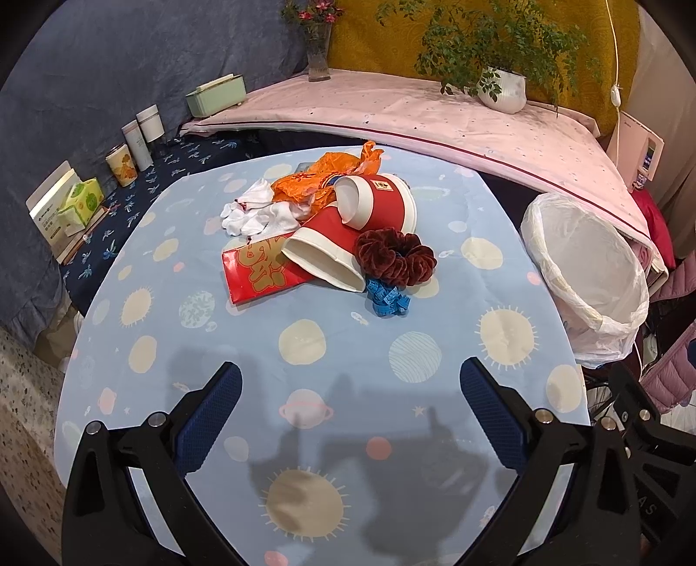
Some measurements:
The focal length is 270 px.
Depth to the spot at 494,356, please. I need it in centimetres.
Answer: 21.4 centimeters
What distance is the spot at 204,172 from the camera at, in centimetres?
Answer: 50.7 centimeters
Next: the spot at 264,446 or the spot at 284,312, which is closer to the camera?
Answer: the spot at 264,446
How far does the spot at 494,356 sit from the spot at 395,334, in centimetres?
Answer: 9.7 centimeters
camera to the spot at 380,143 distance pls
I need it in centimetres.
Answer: 48.1 centimeters
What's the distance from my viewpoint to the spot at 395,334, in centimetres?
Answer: 23.8 centimeters
